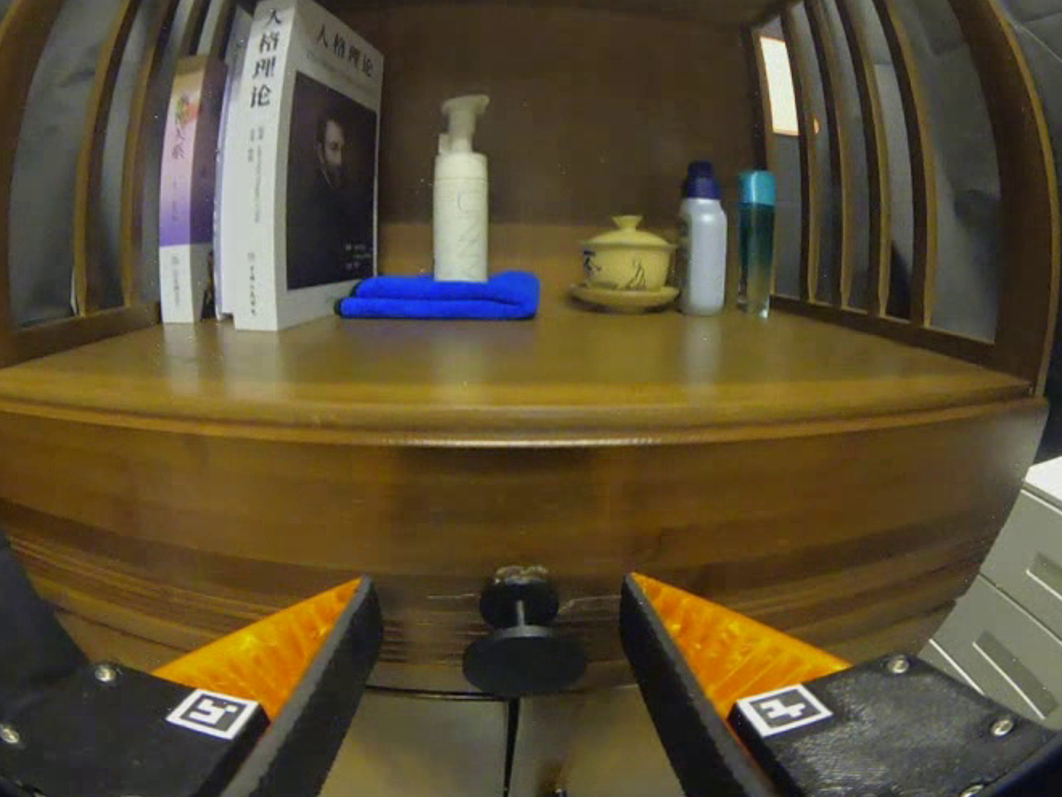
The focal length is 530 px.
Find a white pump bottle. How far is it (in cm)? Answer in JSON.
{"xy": [462, 168], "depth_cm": 37.5}
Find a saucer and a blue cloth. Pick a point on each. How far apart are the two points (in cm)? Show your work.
Saucer: at (628, 300), depth ~ 38.0 cm
Blue cloth: at (398, 297), depth ~ 36.1 cm
Offset in the image plane ~ 16.6 cm
Depth offset = 38.0 - 36.1 = 1.9 cm
Straight-line distance = sqrt(offset in the image plane**2 + depth offset**2) = sqrt(16.6**2 + 1.9**2) = 16.7 cm
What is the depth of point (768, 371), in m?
0.22
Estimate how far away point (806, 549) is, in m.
0.17
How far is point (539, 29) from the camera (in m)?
0.44
